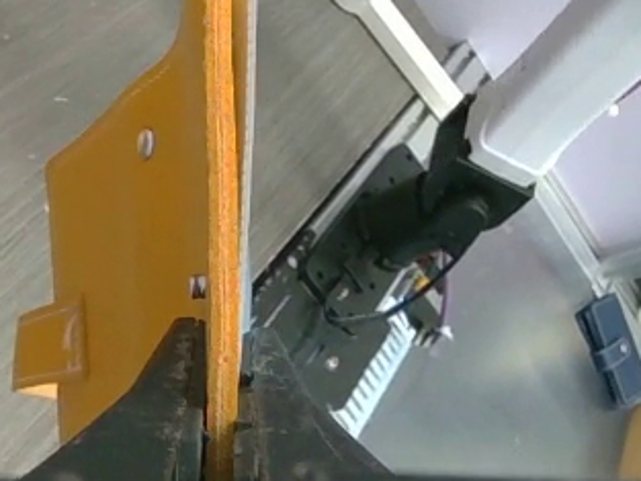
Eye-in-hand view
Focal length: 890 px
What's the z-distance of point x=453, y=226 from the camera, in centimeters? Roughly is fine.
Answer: 64 cm.
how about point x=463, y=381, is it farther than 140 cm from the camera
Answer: No.
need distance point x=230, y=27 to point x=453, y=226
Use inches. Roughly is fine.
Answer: 21 in.
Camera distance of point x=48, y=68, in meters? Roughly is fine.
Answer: 0.54 m.
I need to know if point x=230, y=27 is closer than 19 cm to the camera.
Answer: Yes.
